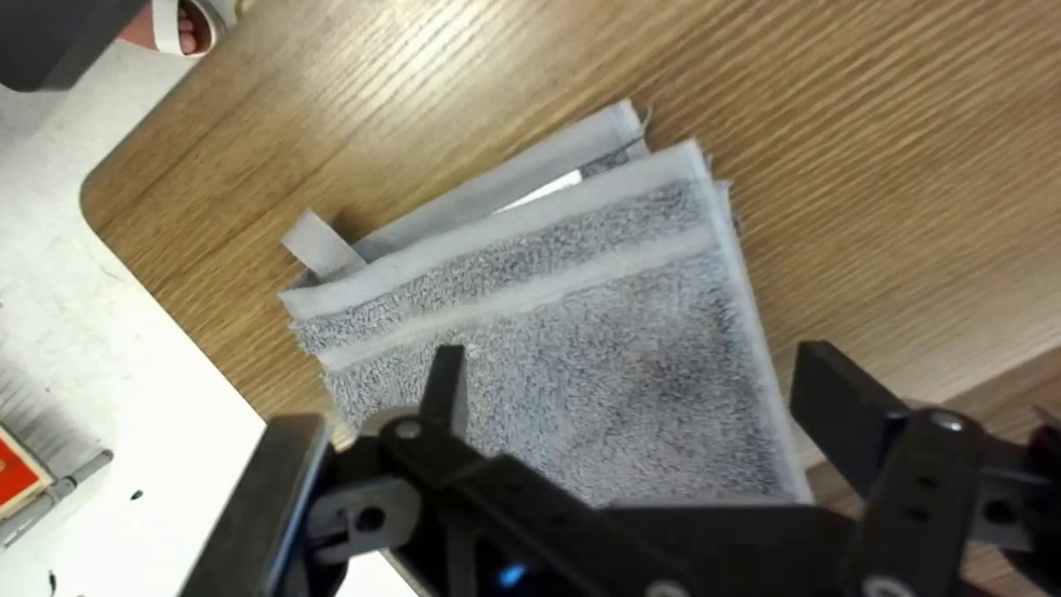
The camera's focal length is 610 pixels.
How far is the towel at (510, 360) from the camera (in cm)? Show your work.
Physical size ≈ 19.6 cm
Endpoints: (337, 409), (752, 293)
Size in pixels = sqrt((752 - 337)^2 + (409 - 293)^2) = 431 px
Distance = focal length * physical size / size in pixels = 610 * 19.6 / 431 = 27.7 cm
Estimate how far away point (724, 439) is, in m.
0.274
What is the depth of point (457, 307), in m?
0.267
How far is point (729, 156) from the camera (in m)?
0.244
